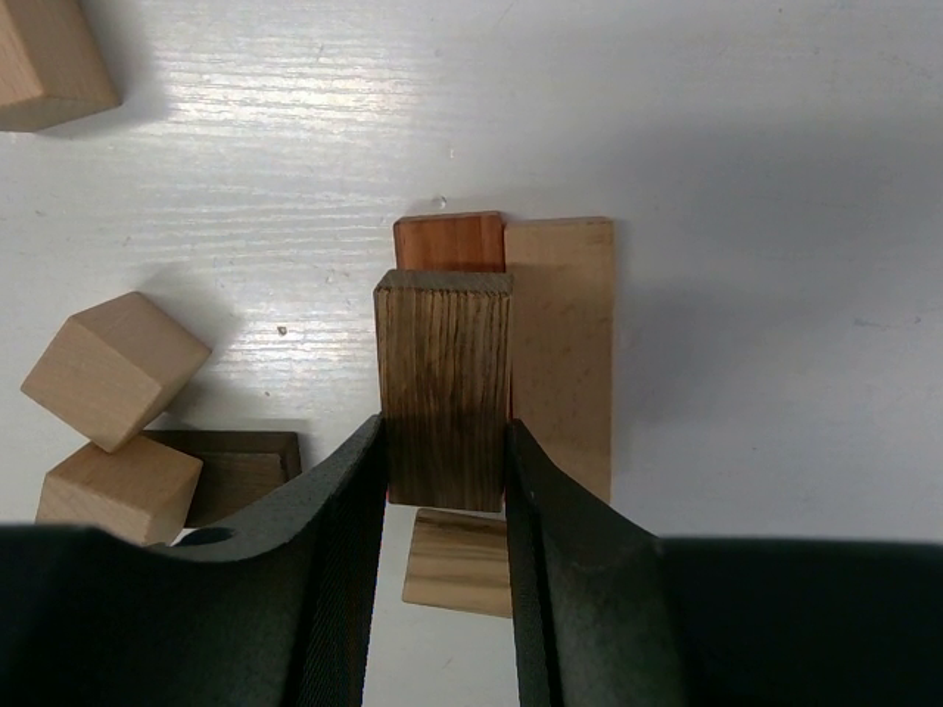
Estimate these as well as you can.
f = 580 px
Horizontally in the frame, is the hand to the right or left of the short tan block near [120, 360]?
right
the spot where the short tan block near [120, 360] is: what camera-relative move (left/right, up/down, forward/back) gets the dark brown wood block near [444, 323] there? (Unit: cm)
8.9 left / 0.8 down / 3.0 forward
